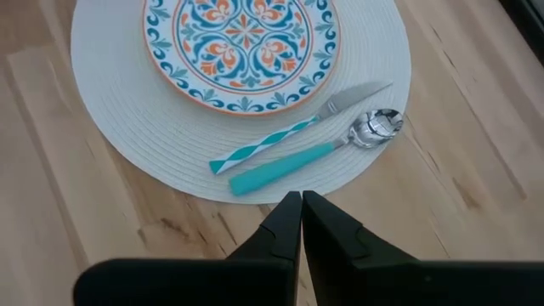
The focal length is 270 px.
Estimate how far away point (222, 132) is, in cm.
27.2
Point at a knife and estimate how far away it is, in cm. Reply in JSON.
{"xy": [342, 100], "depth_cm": 29.9}
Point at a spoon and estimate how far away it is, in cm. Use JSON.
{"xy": [375, 127], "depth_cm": 27.7}
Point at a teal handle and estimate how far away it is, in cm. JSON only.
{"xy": [248, 182], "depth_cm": 25.5}
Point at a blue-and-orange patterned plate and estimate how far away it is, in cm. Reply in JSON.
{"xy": [244, 52], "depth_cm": 29.0}
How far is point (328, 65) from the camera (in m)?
0.289
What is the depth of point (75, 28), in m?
0.273
